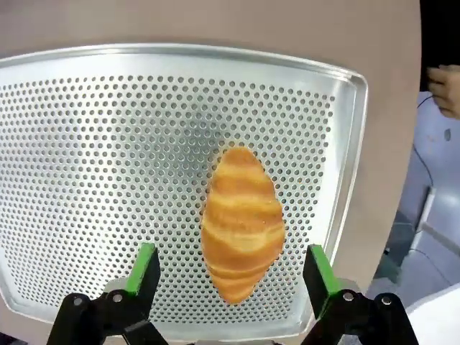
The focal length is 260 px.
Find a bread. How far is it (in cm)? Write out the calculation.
Position in the image: (241, 222)
Edge pixels: (201, 226), (284, 224)
Size in the image = √((284 - 201)² + (226 - 224)²) = 83 px
Actual size ≈ 6.4 cm
Distance from the camera = focal length × actual size / size in the image = 260 × 6.4 / 83 = 20.0 cm
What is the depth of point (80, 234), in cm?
21.9
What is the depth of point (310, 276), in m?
0.121
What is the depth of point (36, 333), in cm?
25.8
